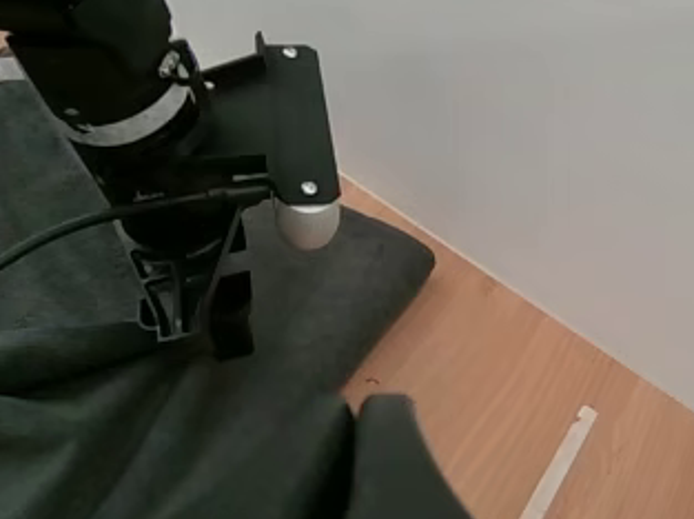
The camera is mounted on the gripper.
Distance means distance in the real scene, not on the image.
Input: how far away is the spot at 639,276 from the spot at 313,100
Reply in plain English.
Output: The distance is about 11.2in.
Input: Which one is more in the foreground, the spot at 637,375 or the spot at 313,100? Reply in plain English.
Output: The spot at 313,100 is the nearer one.
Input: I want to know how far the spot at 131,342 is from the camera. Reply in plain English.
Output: The camera is 20.0in from the spot at 131,342.
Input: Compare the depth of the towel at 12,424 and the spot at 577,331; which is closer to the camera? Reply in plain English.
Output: The closer one is the towel at 12,424.
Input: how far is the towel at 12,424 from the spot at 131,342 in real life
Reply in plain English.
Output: approx 2.8in
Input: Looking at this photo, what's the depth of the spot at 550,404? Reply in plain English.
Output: The spot at 550,404 sits about 22.9in away.
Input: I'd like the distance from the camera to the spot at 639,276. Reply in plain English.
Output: Its depth is about 22.8in.
